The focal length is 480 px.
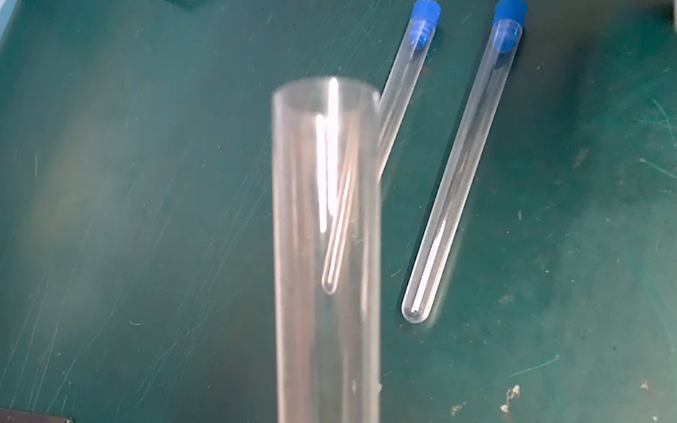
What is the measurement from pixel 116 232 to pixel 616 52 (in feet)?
0.978

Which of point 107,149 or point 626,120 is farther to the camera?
point 107,149

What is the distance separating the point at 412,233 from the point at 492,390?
0.080 meters

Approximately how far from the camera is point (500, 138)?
24.9cm

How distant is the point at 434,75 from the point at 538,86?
0.053 m

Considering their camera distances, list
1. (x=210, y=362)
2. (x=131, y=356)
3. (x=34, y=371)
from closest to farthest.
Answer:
(x=210, y=362) < (x=131, y=356) < (x=34, y=371)

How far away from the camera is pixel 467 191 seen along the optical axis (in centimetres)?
24.4

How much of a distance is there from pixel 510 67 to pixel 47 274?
31.5 cm

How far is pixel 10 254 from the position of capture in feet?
1.150

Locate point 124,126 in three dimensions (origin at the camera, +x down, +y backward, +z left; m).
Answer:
(-0.053, -0.355, 0.153)

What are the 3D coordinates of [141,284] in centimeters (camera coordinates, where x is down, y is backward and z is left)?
(4.4, -29.5, 12.3)

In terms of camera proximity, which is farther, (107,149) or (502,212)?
(107,149)

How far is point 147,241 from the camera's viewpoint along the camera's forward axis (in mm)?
306

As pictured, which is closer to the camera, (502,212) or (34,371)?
(502,212)

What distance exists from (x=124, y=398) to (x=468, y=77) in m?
0.255

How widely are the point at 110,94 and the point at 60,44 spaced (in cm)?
9.0

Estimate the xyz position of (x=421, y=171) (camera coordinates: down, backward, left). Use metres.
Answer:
(-0.017, -0.257, -0.042)

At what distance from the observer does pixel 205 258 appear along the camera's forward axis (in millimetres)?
285

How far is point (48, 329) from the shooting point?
0.309m

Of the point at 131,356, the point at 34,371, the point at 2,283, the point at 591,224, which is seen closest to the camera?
the point at 591,224

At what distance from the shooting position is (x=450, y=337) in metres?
0.219

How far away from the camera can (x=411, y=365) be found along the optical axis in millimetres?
220

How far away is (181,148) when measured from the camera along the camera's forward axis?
32.5cm
